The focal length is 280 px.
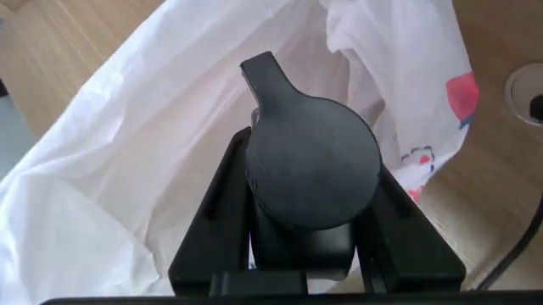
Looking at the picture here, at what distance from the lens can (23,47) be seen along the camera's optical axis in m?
0.412

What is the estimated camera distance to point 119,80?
16.3 centimetres

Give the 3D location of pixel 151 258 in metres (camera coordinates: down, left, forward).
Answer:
(0.094, 0.107, 0.245)

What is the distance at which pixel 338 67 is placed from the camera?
263mm

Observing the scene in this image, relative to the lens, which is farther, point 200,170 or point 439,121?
point 200,170

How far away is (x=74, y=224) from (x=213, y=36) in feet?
0.535

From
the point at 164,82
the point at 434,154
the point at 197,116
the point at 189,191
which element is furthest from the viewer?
the point at 189,191

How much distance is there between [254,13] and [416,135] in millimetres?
123

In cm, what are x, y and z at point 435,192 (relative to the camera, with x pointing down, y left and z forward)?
(3.2, -13.1, 22.3)

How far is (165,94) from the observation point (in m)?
0.187

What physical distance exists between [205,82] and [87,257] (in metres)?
0.156

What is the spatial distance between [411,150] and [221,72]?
0.137 metres

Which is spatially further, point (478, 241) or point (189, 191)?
point (189, 191)

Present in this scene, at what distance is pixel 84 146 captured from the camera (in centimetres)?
18.1

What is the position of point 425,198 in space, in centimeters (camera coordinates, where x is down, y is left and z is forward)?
(3.7, -12.3, 22.3)

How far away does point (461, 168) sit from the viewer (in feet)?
0.737

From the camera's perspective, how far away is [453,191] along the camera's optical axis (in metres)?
0.220

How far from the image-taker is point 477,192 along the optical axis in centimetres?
21.6

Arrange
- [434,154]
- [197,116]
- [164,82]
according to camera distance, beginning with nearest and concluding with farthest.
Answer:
[434,154] → [164,82] → [197,116]

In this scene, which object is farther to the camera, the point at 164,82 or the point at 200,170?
the point at 200,170

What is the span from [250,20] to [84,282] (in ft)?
0.723

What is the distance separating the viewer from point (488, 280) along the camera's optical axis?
19.5cm

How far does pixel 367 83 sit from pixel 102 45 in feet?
1.145
